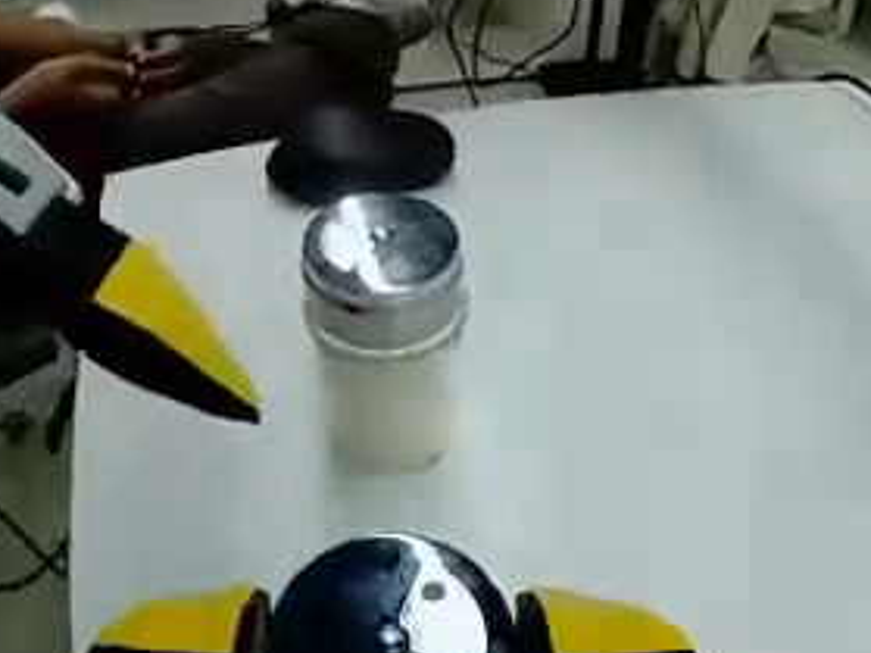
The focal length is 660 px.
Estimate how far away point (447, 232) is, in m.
0.179
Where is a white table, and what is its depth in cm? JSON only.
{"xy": [807, 488], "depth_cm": 20.5}
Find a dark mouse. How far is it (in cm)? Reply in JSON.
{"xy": [360, 151], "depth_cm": 33.7}
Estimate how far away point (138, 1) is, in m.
2.923
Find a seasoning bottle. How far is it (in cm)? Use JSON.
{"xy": [391, 651], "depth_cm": 10.0}
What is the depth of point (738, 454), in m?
0.220
